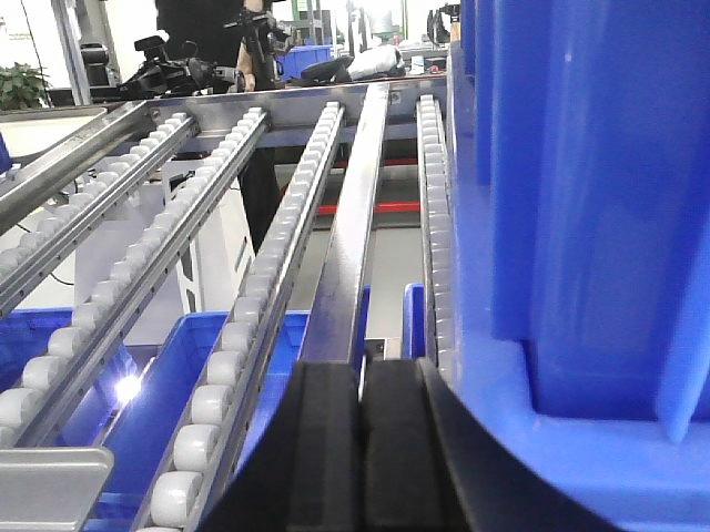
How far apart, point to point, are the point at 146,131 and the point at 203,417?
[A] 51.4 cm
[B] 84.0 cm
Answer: B
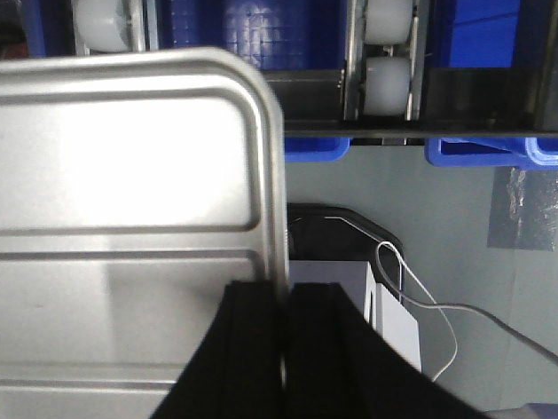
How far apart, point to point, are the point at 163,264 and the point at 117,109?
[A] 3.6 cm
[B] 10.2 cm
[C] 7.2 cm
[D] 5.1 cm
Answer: D
